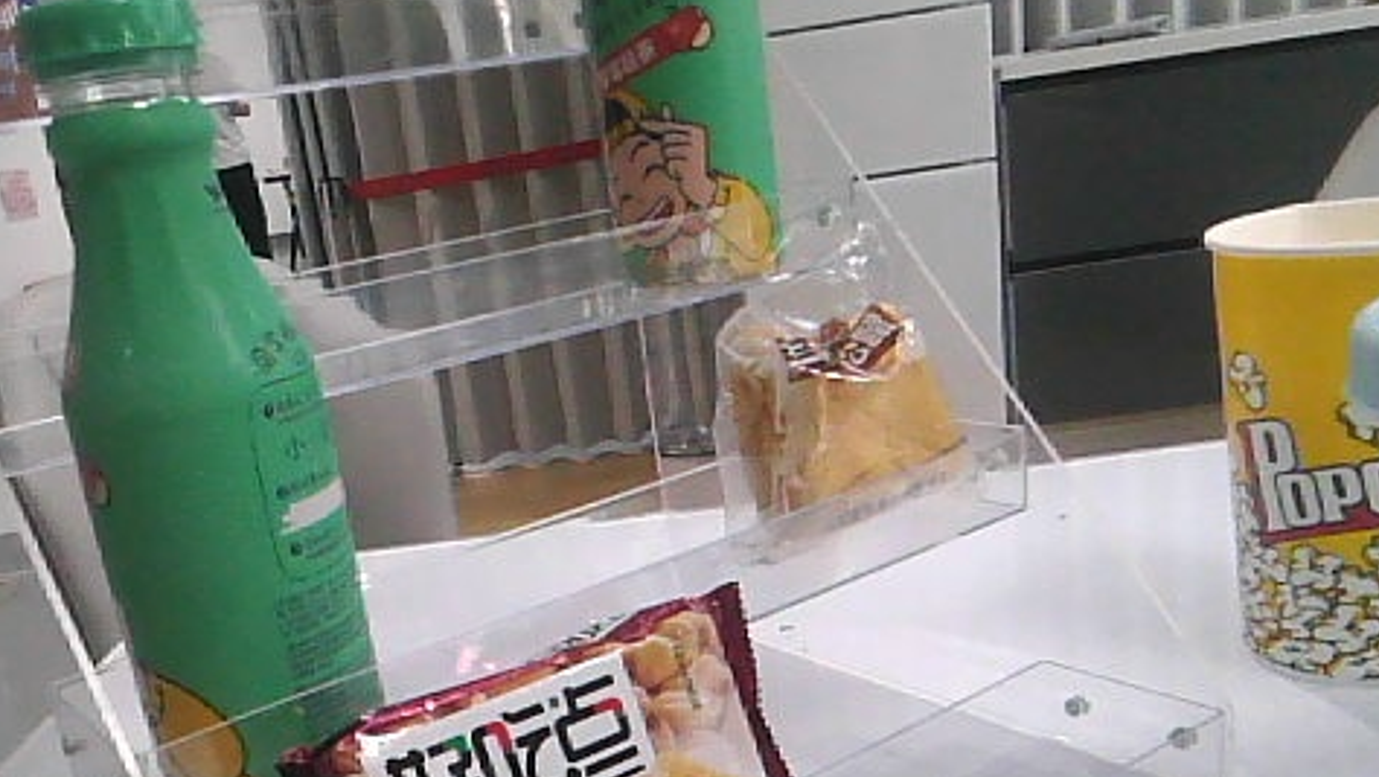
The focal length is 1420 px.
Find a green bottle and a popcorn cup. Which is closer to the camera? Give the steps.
Green bottle: pixel (208, 455), depth: about 35.6 cm
Popcorn cup: pixel (1357, 440), depth: about 53.6 cm
Depths: 35.6 < 53.6
Closer to the camera: green bottle
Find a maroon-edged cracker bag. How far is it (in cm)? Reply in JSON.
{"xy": [574, 749], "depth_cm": 37.8}
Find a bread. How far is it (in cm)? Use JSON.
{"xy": [839, 403], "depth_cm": 50.2}
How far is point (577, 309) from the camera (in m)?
0.514
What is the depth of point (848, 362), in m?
0.505
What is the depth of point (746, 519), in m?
0.534
